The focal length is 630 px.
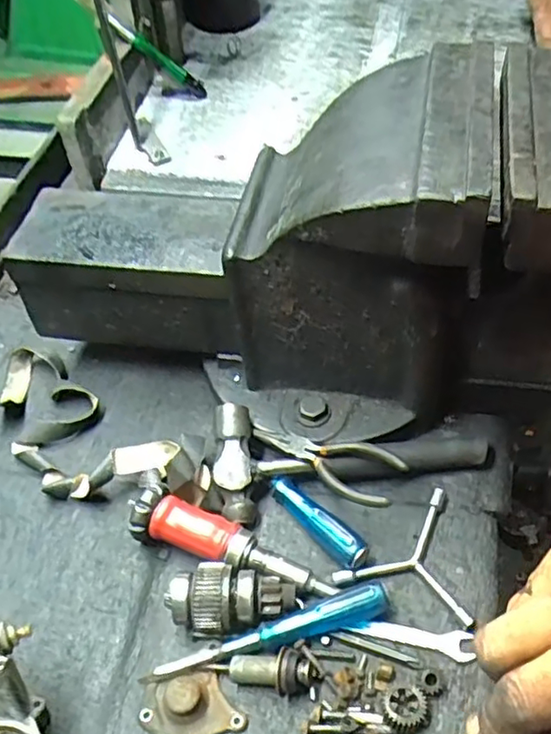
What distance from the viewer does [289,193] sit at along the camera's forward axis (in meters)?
0.516

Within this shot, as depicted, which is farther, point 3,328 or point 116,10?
point 116,10

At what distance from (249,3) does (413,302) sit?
0.884 m

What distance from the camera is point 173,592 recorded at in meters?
0.473

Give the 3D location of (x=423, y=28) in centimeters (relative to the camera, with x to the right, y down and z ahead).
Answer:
(25.4, -55.9, 113.8)

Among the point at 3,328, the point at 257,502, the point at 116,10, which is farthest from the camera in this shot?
the point at 116,10

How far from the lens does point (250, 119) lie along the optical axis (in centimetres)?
98.0

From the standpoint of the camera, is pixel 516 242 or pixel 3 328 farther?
pixel 3 328

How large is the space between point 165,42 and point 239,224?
66.1 cm

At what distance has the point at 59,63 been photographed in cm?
125.7

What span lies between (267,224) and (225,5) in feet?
2.577

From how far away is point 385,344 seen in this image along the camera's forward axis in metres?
0.539

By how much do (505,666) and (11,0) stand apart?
4.384 feet

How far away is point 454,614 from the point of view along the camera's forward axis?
0.476m

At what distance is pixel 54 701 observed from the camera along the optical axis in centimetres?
46.2

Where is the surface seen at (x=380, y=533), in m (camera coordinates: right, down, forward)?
(0.093, 0.147, 0.536)

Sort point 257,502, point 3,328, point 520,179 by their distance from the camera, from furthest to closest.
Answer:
1. point 3,328
2. point 257,502
3. point 520,179

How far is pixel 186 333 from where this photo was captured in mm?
615

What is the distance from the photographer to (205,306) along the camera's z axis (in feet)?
1.908

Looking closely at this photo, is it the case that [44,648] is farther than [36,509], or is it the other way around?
[36,509]

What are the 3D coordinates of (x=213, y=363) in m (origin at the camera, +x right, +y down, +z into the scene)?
(-0.060, 0.000, 0.639)

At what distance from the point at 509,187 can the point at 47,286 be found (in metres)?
0.407

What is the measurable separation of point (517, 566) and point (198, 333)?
1202mm
